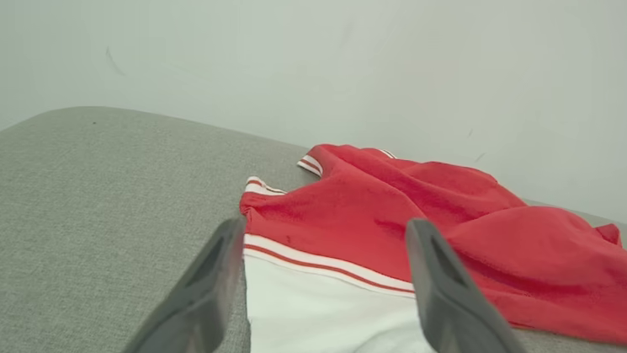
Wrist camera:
Question: Check whether the distance from the camera to the spot at (451, 189) is below 20 cm. Return a boolean.
Answer: false

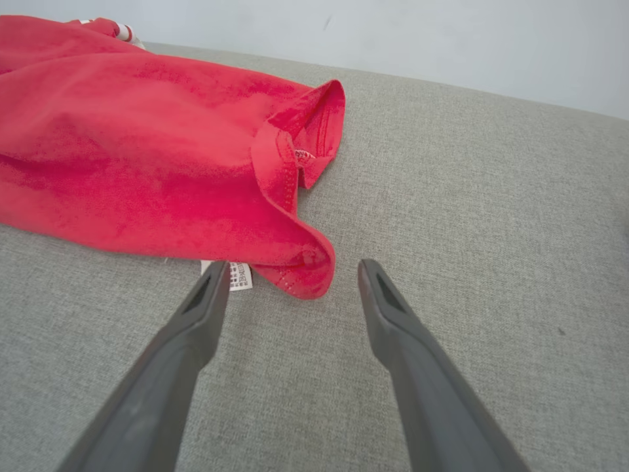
Question: Check whether the distance from the camera to the spot at (297, 283) is below 7 cm. Return a boolean.
Answer: false

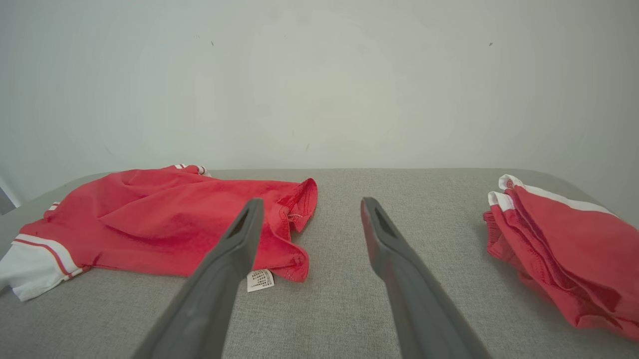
Question: Check whether the distance from the camera to the spot at (204, 84) is below 30 cm. Return a boolean.
Answer: false

